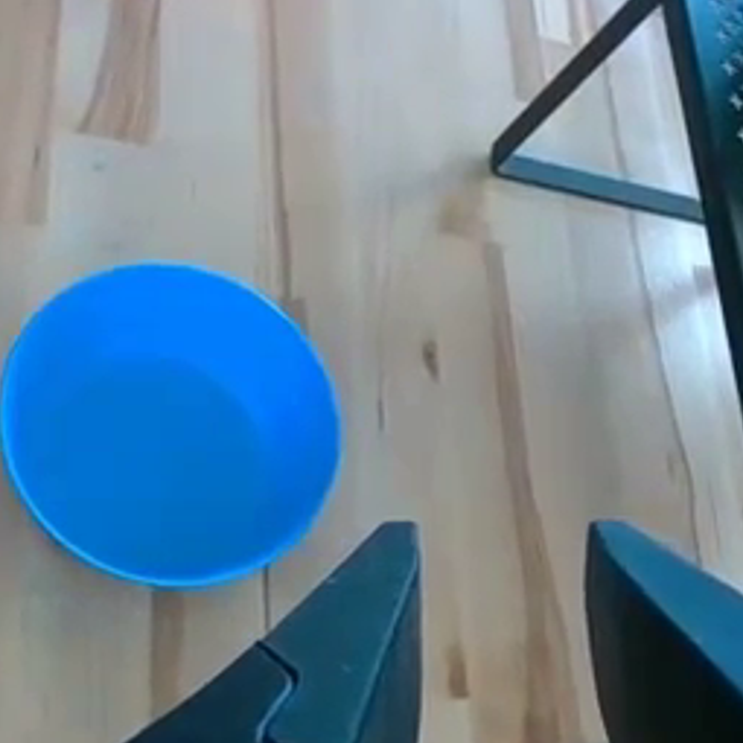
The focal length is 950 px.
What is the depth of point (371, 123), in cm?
47.9
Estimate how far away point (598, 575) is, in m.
0.10
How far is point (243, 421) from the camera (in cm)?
38.9
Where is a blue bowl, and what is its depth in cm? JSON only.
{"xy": [170, 426], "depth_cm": 37.7}
